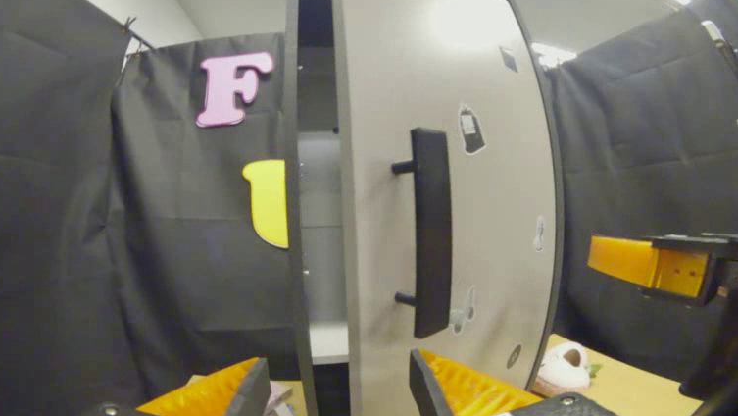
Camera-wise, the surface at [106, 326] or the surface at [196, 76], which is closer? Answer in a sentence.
The surface at [106, 326] sits closer.
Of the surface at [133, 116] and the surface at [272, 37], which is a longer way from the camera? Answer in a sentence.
The surface at [272, 37] sits farther back.
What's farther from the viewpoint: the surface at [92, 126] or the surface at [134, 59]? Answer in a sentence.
The surface at [134, 59] is farther.
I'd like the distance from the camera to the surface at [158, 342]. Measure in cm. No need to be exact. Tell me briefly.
Approximately 79 cm.
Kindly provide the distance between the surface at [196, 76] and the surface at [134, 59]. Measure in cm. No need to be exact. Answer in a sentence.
They're about 34 cm apart.
